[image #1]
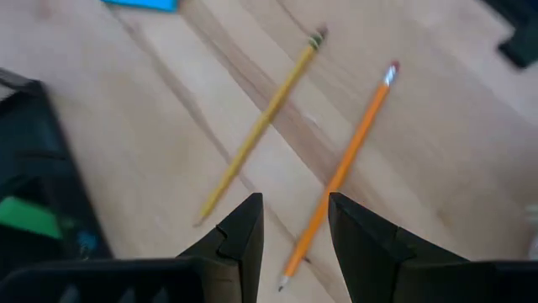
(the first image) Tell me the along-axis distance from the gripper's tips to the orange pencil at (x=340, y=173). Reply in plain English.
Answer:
8.4 cm from the fingertips.
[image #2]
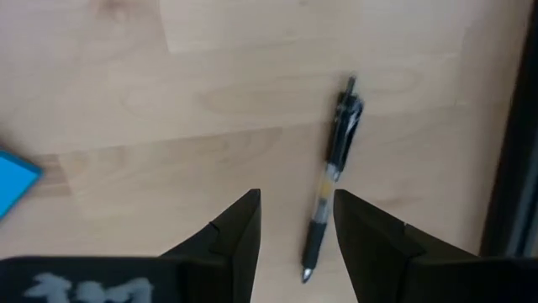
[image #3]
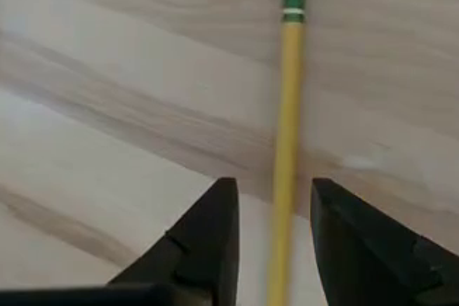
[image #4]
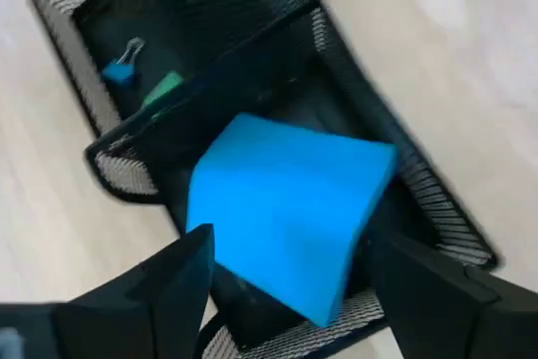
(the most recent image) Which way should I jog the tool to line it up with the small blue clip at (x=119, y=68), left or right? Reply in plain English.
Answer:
The answer is left.
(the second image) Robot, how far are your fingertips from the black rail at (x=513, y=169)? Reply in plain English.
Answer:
Close to 16.1 cm.
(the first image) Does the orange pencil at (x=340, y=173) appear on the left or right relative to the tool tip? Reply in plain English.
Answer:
I'm going with right.
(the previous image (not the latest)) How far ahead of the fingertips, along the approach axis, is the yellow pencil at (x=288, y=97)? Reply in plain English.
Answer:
Looks like 5.3 cm.
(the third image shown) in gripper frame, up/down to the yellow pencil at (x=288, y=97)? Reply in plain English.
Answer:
Roughly 0.7 cm up.
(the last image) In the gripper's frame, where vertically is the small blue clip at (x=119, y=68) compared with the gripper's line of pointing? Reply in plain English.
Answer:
5.2 cm up in the tool frame.
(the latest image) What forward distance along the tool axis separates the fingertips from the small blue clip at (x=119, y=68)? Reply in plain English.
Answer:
About 9.4 cm, forward only.
